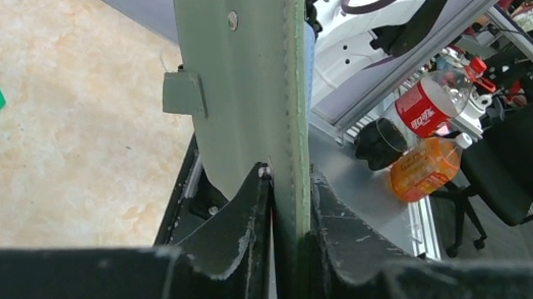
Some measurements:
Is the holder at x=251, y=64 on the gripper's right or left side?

left

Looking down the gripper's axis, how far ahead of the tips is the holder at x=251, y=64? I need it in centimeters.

1.0 centimeters

